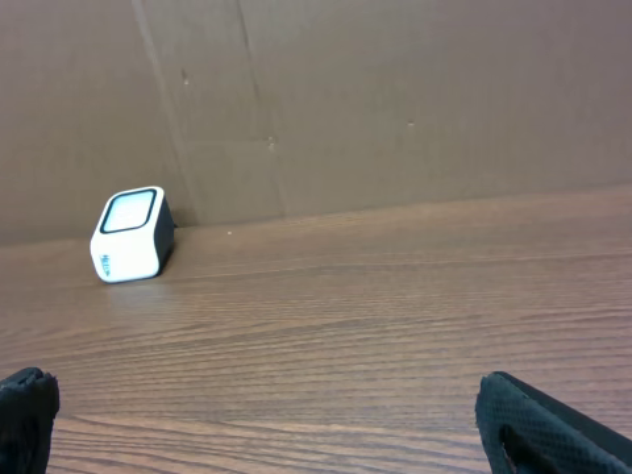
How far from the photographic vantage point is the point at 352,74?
0.557m

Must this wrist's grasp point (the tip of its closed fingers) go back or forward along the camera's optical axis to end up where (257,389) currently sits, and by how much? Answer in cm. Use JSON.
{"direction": "forward", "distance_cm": 25.5}

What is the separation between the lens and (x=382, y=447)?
0.288 metres

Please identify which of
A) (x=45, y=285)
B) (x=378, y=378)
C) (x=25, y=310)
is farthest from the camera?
(x=45, y=285)

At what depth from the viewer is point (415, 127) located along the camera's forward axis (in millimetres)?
579

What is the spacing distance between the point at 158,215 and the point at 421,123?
372 millimetres

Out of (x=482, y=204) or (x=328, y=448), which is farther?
(x=482, y=204)

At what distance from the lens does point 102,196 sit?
69.5cm

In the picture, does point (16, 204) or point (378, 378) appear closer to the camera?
point (378, 378)

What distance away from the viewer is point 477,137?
0.576 meters

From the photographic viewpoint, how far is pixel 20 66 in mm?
606

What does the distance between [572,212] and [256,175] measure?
0.413m

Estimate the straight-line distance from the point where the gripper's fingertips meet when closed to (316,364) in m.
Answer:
0.281

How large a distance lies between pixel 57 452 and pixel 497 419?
0.353 metres

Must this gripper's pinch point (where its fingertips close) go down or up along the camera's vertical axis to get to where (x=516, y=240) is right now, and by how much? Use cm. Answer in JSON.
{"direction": "up", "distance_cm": 3.1}

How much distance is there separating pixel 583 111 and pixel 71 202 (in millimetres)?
775

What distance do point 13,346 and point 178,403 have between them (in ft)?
0.834

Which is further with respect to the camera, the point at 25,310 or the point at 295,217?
the point at 295,217

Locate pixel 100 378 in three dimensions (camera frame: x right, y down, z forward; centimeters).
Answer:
(-20.4, 13.4, 38.5)

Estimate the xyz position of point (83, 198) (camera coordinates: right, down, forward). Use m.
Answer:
(-0.402, -0.067, 0.702)

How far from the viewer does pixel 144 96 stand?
1.981 ft

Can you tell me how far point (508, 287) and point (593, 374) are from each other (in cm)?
11.6

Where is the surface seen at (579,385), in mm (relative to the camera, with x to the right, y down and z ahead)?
(182, 103, 313)

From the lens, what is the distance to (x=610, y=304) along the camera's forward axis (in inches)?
15.11

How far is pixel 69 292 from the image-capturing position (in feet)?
1.810

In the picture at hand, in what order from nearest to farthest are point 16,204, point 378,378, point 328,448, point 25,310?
point 328,448, point 378,378, point 25,310, point 16,204

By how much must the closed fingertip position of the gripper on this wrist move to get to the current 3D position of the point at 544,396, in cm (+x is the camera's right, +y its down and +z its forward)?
(5.1, -0.5, -1.2)
